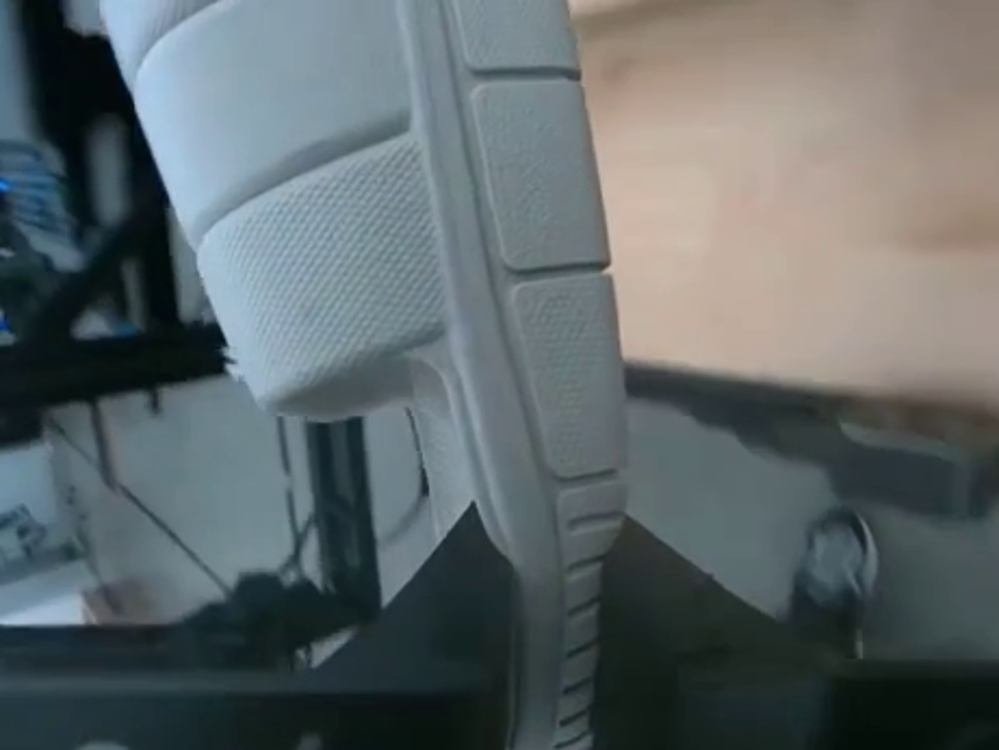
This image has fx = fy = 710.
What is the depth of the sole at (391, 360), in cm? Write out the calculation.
Physical size ≈ 4.5 cm
Endpoints: (264, 407), (610, 280)
Size in the image = √((610 − 264)² + (407 − 280)²) = 369 px
Distance from the camera = focal length × physical size / size in the image = 710 × 4.5 / 369 = 8.7 cm
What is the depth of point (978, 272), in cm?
24.5
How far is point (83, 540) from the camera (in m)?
5.57
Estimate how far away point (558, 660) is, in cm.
8.7
